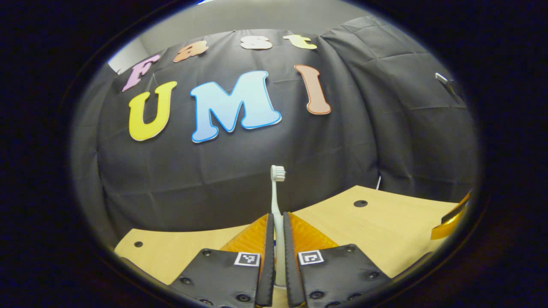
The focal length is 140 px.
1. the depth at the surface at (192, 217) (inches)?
18.3 in
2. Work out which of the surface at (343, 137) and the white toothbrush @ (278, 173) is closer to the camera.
The white toothbrush @ (278, 173)
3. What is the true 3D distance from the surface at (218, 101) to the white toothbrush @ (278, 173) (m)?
0.515 m
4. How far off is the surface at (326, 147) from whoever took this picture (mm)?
606 mm
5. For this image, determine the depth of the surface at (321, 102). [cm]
60.5 cm
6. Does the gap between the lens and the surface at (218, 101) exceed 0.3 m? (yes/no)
Yes
